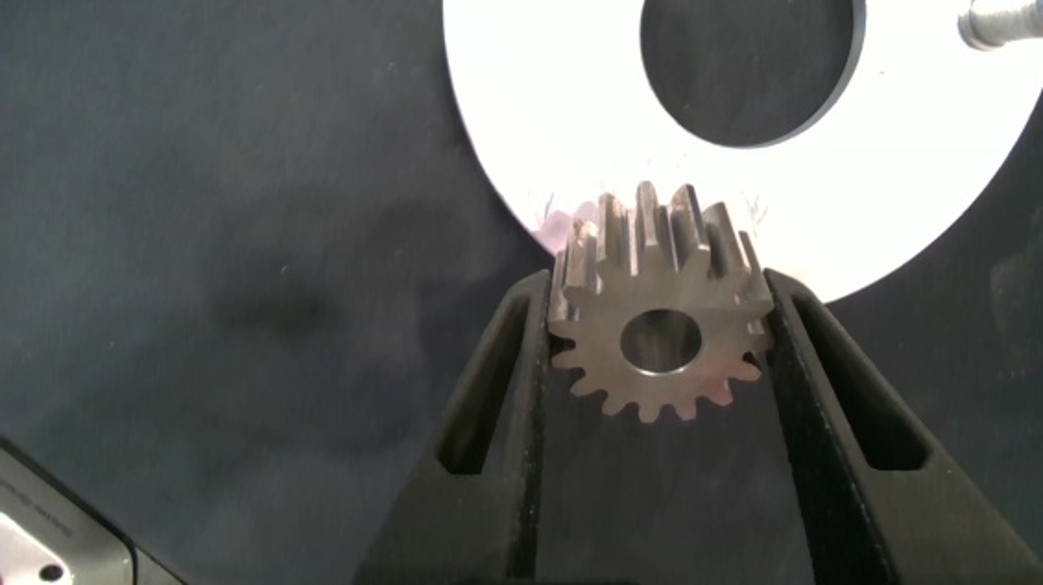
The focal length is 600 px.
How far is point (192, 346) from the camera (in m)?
0.17
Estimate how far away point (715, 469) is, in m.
0.18
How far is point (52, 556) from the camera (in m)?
0.25
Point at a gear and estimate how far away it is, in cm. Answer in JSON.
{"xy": [661, 296], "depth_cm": 10.4}
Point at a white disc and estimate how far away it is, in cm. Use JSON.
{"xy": [846, 194], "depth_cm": 14.5}
